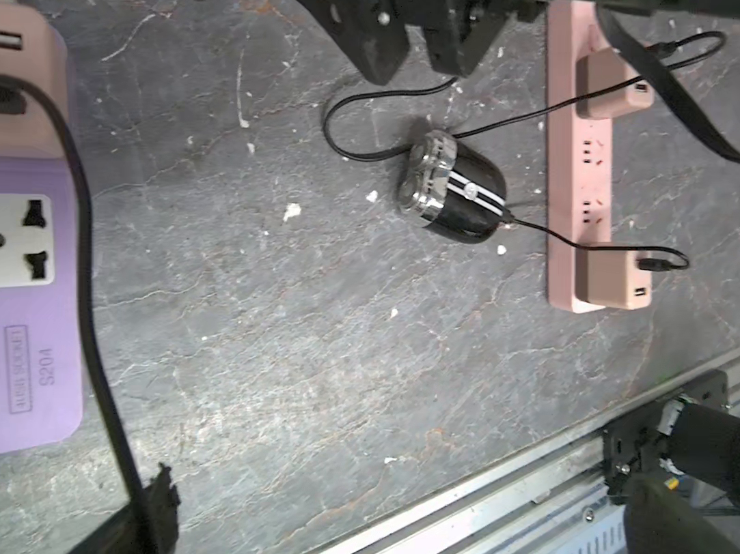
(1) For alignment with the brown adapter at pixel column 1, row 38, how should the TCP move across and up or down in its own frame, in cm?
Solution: The sideways and vertical offset from the gripper's axis to the brown adapter at pixel column 1, row 38 is 13.9 centimeters to the left and 7.8 centimeters up.
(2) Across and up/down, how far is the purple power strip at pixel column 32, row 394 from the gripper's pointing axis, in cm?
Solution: You'd move 14.7 centimeters to the left and 4.2 centimeters down.
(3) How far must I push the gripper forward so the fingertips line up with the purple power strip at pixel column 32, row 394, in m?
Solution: Still 0.077 meters.
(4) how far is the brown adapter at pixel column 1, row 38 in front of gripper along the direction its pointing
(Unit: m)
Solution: 0.111 meters.
